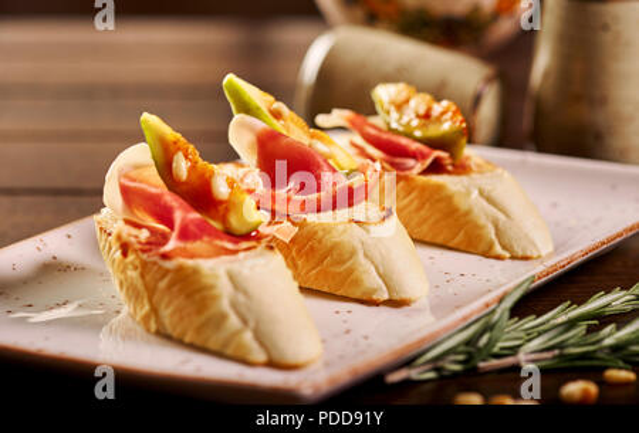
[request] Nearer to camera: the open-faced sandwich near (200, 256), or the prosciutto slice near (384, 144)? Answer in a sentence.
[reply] Between the prosciutto slice near (384, 144) and the open-faced sandwich near (200, 256), the nearer to the camera turns out to be the open-faced sandwich.
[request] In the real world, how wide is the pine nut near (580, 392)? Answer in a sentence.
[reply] For the pine nut near (580, 392), the width is 0.6 centimetres.
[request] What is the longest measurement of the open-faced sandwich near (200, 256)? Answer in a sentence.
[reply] The physical length of the open-faced sandwich near (200, 256) comes to roughly 7.9 centimetres.
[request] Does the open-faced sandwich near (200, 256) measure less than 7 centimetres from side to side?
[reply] yes
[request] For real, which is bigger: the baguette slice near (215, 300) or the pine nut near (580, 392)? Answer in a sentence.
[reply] The bigger of the two, the baguette slice near (215, 300) or the pine nut near (580, 392), is the baguette slice.
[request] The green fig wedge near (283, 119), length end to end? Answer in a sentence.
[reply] In the real world, the longest dimension of the green fig wedge near (283, 119) is about 5.3 centimetres.
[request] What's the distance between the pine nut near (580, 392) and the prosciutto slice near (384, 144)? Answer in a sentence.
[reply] The pine nut near (580, 392) and the prosciutto slice near (384, 144) are 16.3 centimetres apart.
